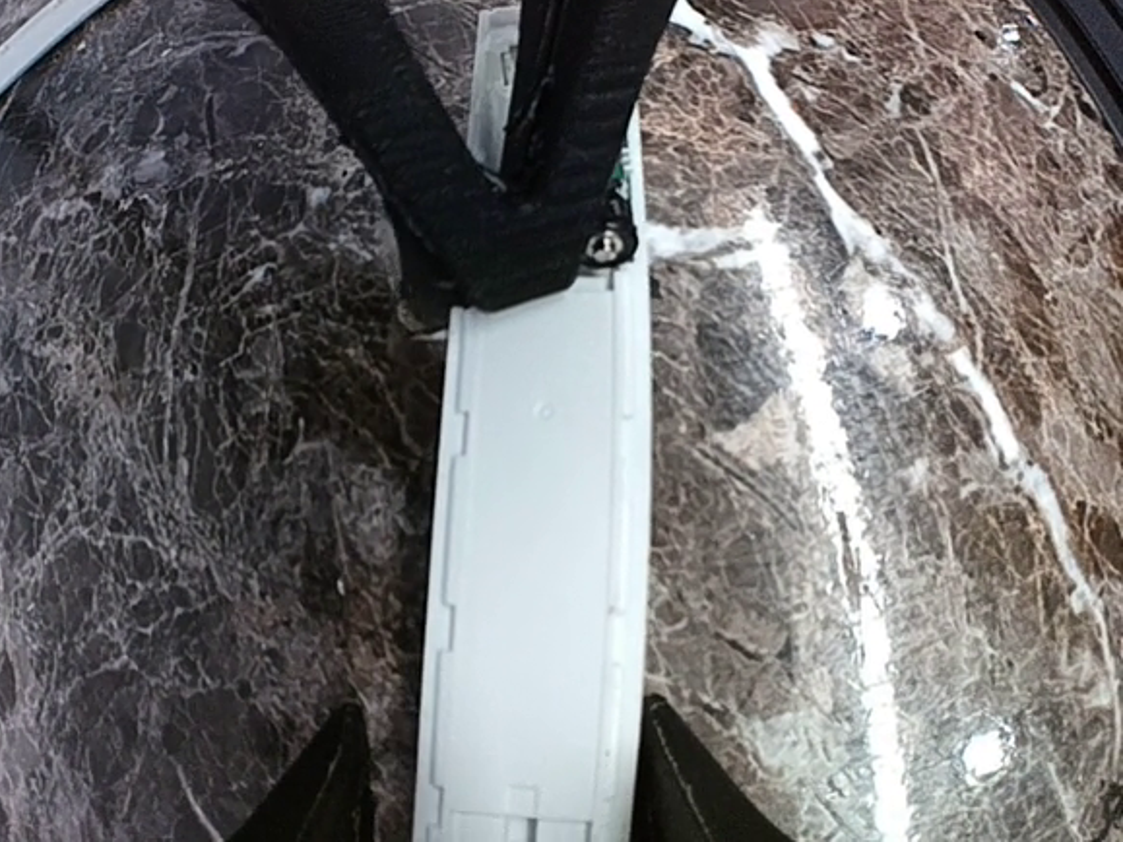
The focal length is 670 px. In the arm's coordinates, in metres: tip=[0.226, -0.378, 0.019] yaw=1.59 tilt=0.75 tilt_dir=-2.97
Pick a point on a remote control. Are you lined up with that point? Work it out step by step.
Remote control: pixel (532, 573)
Where the gripper would land, going straight down: (502, 732)
Error right in the picture: about 0.006 m
Error up in the picture: about 0.024 m
Picture right, in the arm's axes = (cos(yaw), sin(yaw)) = (cos(1.59), sin(1.59)) = (-0.019, 1.000)
Picture up, in the arm's axes = (-sin(yaw), cos(yaw)) = (-1.000, -0.019)
Move = error right * picture right + error up * picture up = 0.006 * (-0.019, 1.000) + 0.024 * (-1.000, -0.019) = (-0.024, 0.006) m
Goal = tip + move = (0.226, -0.378) + (-0.024, 0.006) = (0.202, -0.372) m
Length of the move = sqrt((-0.024)^2 + 0.006^2) = 0.025 m
Lined up (within 0.02 m)? 0.025 >= 0.02, so no
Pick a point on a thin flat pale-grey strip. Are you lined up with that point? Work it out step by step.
Thin flat pale-grey strip: pixel (59, 28)
Where the gripper would land, going straight down: (502, 732)
Error right in the picture: about -0.148 m
Error up in the picture: about 0.193 m
Picture right, in the arm's axes = (cos(yaw), sin(yaw)) = (cos(1.59), sin(1.59)) = (-0.019, 1.000)
Picture up, in the arm's axes = (-sin(yaw), cos(yaw)) = (-1.000, -0.019)
Move = error right * picture right + error up * picture up = -0.148 * (-0.019, 1.000) + 0.193 * (-1.000, -0.019) = (-0.190, -0.152) m
Goal = tip + move = (0.226, -0.378) + (-0.190, -0.152) = (0.036, -0.530) m
Length of the move = sqrt((-0.190)^2 + (-0.152)^2) = 0.243 m
Lined up (within 0.02 m)? 0.243 >= 0.02, so no
